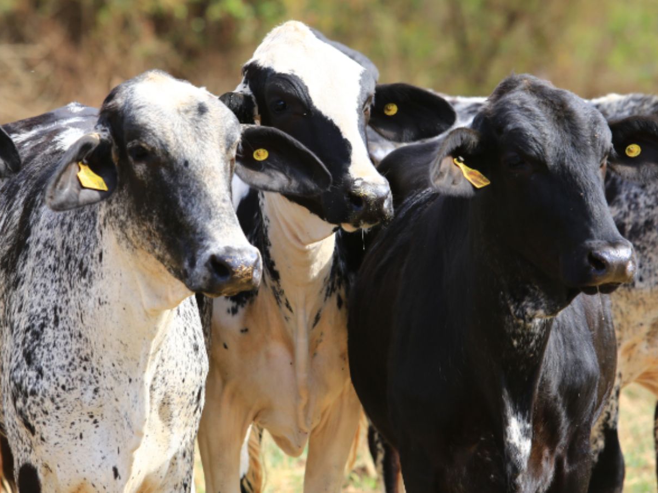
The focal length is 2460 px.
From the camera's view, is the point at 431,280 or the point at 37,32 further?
the point at 37,32

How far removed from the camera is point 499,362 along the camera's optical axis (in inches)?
357

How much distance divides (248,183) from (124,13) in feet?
62.9

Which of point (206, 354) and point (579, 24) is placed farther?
point (579, 24)

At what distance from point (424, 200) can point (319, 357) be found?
877 millimetres

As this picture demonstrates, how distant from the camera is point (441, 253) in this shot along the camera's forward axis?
9733 millimetres

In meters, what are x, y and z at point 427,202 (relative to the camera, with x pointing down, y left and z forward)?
(-0.19, -0.43, 10.82)

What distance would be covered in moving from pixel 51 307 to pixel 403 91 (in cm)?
343

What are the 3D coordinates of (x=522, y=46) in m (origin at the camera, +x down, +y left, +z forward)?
(-2.79, -2.69, 34.26)

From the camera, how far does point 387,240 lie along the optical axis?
11.1 metres

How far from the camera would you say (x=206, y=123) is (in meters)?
8.46

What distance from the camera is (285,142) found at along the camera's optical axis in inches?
362

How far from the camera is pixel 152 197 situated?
8.23m

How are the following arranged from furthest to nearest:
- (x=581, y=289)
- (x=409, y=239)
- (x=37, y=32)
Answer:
(x=37, y=32)
(x=409, y=239)
(x=581, y=289)

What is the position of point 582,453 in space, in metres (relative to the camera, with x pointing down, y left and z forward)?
(0.80, -0.97, 9.46)

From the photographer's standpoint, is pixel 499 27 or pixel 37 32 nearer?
pixel 37 32

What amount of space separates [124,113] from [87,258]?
2.17 ft

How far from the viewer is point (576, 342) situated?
9.49 meters

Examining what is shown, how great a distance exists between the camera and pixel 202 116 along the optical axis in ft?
27.9

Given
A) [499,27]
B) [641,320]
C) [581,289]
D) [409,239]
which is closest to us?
[581,289]

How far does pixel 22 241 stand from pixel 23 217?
0.84 ft

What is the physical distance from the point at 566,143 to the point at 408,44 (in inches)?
1030

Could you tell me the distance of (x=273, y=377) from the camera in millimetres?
11013
